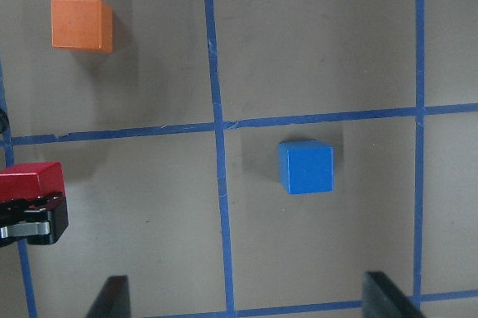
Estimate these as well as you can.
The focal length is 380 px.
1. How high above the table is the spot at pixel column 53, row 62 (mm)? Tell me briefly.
The spot at pixel column 53, row 62 is 0 mm above the table.
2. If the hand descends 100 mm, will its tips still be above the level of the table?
yes
